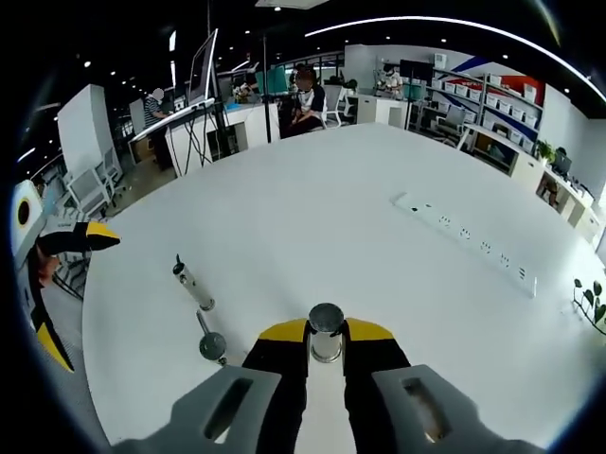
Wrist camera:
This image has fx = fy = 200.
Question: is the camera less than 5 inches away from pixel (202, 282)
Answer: nope

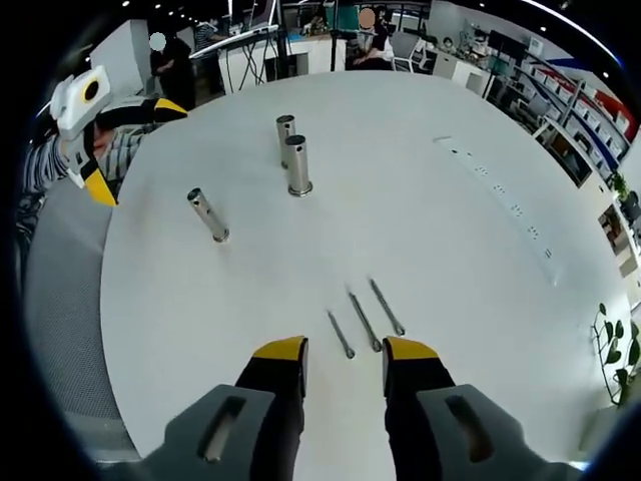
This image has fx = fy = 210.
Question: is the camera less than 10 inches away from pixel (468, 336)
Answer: yep

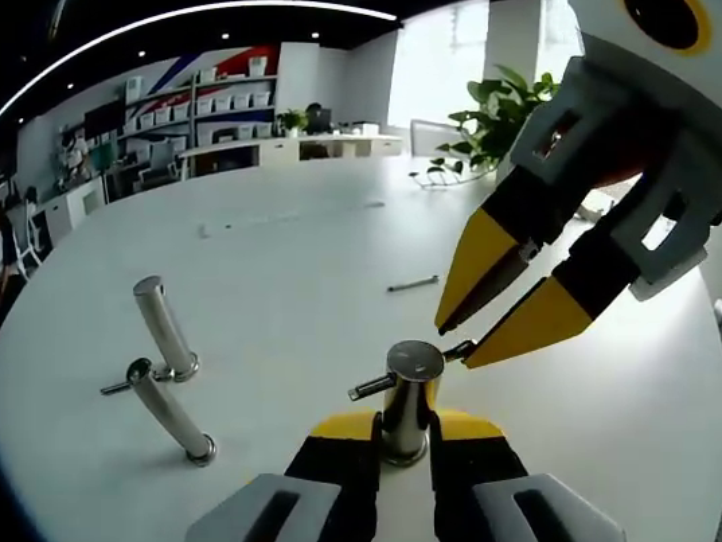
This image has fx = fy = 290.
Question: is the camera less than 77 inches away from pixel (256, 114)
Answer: nope

